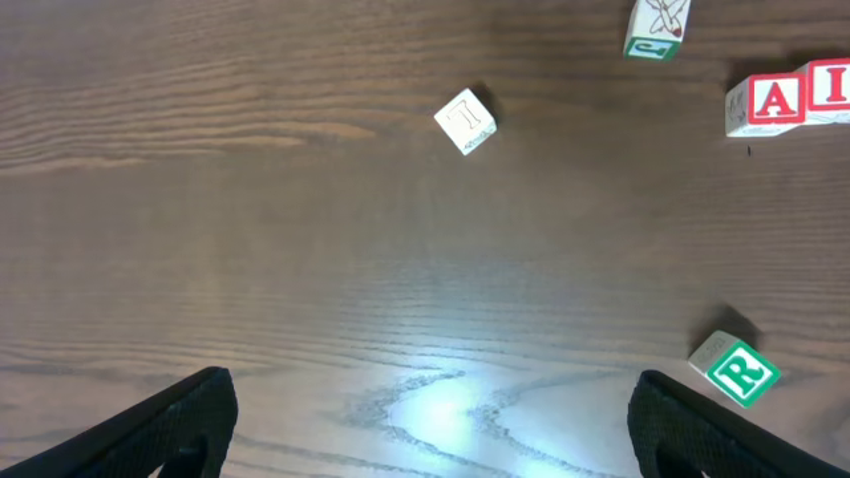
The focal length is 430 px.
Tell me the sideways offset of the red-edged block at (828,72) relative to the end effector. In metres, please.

right: 0.228m

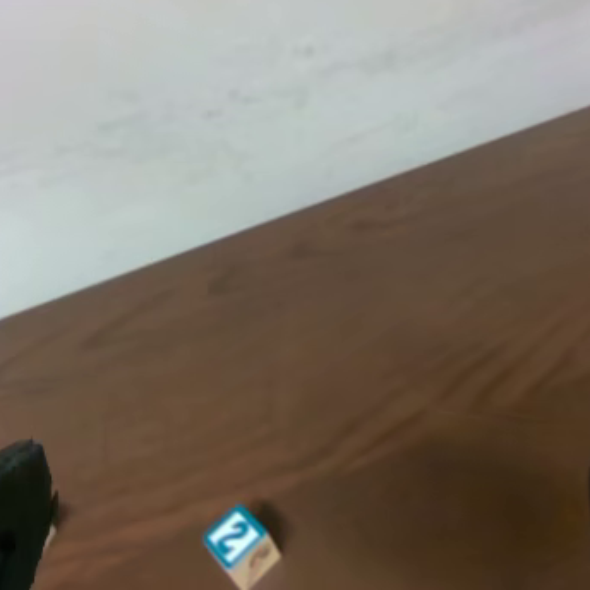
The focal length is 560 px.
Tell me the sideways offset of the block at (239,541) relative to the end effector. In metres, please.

left: 0.043m

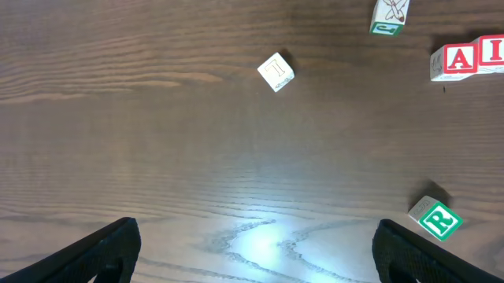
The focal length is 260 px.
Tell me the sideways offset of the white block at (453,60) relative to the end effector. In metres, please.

right: 0.197m

